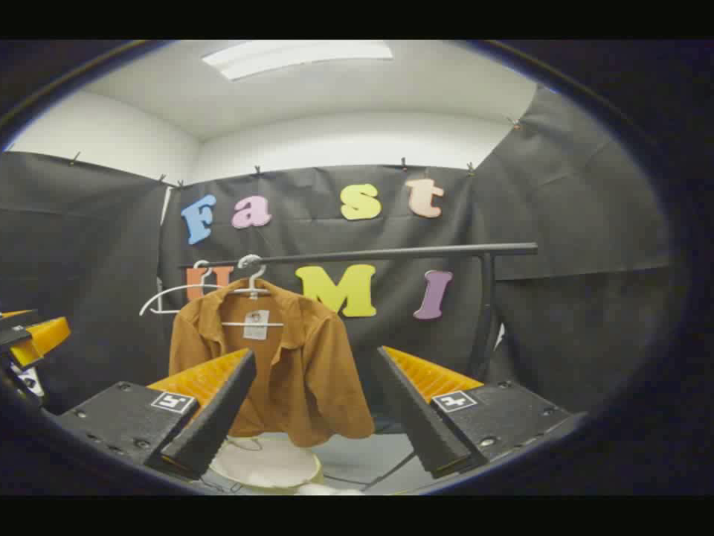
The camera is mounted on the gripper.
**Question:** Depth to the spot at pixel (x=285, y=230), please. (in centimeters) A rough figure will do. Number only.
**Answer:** 102

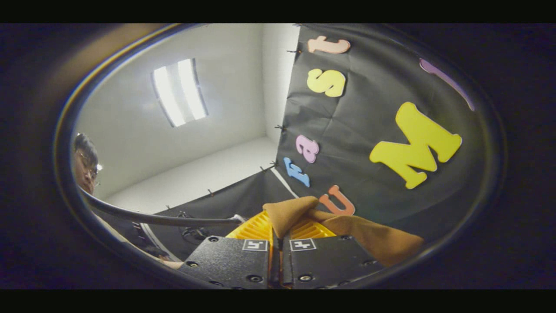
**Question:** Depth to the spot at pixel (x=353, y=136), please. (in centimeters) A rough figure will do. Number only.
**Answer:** 50

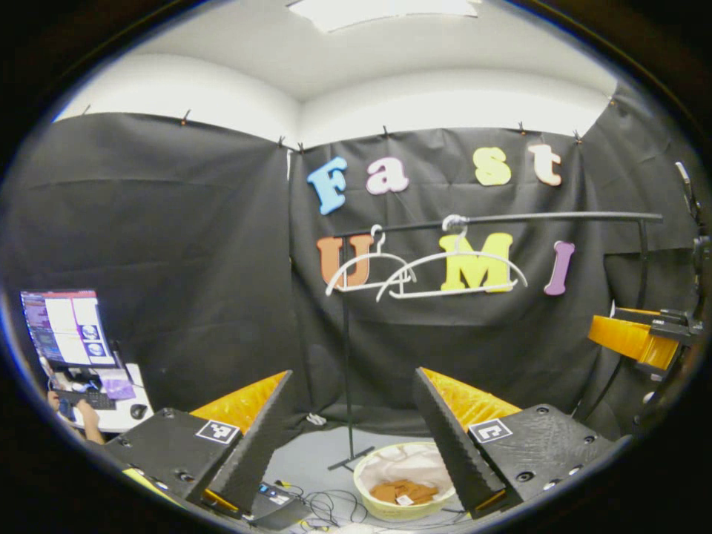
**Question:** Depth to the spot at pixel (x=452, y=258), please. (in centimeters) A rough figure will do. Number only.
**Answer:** 96

